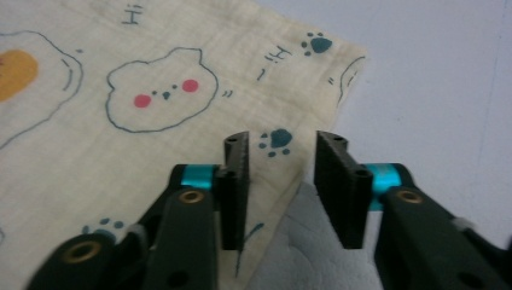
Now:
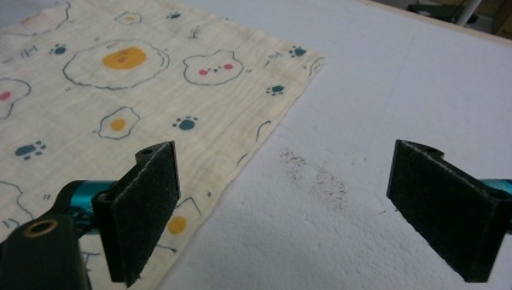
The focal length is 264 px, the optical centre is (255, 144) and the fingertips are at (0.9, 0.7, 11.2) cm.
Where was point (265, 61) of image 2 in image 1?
[259, 69]
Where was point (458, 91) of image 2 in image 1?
out of view
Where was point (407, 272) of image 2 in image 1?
out of view
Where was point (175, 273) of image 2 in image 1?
out of view
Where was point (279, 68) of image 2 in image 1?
[284, 84]
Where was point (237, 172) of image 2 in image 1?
out of view
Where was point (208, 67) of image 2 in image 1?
[153, 88]
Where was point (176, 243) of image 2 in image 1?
out of view
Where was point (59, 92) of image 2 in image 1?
out of view
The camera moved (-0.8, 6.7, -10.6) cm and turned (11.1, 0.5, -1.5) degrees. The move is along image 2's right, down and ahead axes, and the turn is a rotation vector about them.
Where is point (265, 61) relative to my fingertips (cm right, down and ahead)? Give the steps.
Match in image 1: (259, 69)
Lens distortion: small
Corrected for the turn = (259, 69) rotated by (-11.1, -0.5, 1.5) degrees = (258, 122)
Shift in y = 122 - 61 = 61 px
Pixels from centre = 122 - 144 = -22 px
Depth = (focal length × move down - pixels from centre × move ahead) / shift = (264 × 6.7 - (-22) × (-10.6)) / 61 = (1768.8 - 233.2) / 61 = 1535.6 / 61 = 25.2 cm
Right of the camera = (x - centre x) × depth / focal length = (265 - 255) × 25.2 / 264 = 1.0 cm
Down from the camera = (y - centre y) × depth / focal length = (61 - 144) × 25.2 / 264 = -7.9 cm
From the fingertips = (right, down, depth) - fingertips = (1.0, -7.9, 25.2) - (0.9, 0.7, 11.2) = (0.1, -8.6, 14.0) cm
Would the fingertips close on that exact spot? no
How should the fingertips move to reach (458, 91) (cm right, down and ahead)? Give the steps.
Match in image 1: out of view, so can't triangulate
Depth by eye ≈ 23.9 cm
Right of the camera ≈ 18.6 cm
Down from the camera ≈ -4.9 cm
From the fingertips = (right, down, depth) - fingertips = (18.6, -4.9, 23.9) - (0.9, 0.7, 11.2) = (17.7, -5.6, 12.7) cm
Would the fingertips close on that exact spot? no
